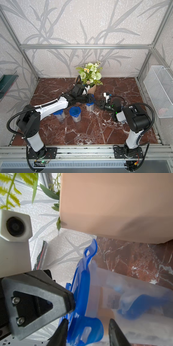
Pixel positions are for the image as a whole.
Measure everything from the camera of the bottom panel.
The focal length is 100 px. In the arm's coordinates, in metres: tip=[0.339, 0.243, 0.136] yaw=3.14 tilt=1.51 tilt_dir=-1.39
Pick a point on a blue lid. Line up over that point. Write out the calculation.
Blue lid: pixel (82, 286)
Where the gripper would land: (87, 322)
Gap right in the picture ≈ 0.024 m (measured parallel to the ground, though from here the point appears left of the landing spot)
Gap up in the picture ≈ 0.018 m
Picture right, in the arm's axes = (cos(yaw), sin(yaw)) = (cos(3.14), sin(3.14)) = (-1.000, 0.002)
Picture up, in the arm's axes = (-sin(yaw), cos(yaw)) = (-0.002, -1.000)
Move = gap right × picture right + gap up × picture up = 0.024 × (-1.000, 0.002) + 0.018 × (-0.002, -1.000) = (-0.024, -0.018) m
New position = tip + move = (0.339, 0.243) + (-0.024, -0.018) = (0.315, 0.225) m
Distance to move = √((-0.024)² + (-0.018)²) = 0.030 m
Already lined up (within 0.02 m)? 0.030 ≥ 0.02, so no
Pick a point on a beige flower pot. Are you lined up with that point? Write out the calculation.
Beige flower pot: pixel (134, 204)
Where the gripper would land: (87, 322)
Gap right in the picture ≈ 0.091 m
Gap up in the picture ≈ 0.084 m
Picture right, in the arm's axes = (cos(yaw), sin(yaw)) = (cos(3.14), sin(3.14)) = (-1.000, 0.002)
Picture up, in the arm's axes = (-sin(yaw), cos(yaw)) = (-0.002, -1.000)
Move = gap right × picture right + gap up × picture up = 0.091 × (-1.000, 0.002) + 0.084 × (-0.002, -1.000) = (-0.091, -0.084) m
New position = tip + move = (0.339, 0.243) + (-0.091, -0.084) = (0.248, 0.159) m
Distance to move = √((-0.091)² + (-0.084)²) = 0.124 m
Lined up (within 0.02 m)? 0.124 ≥ 0.02, so no
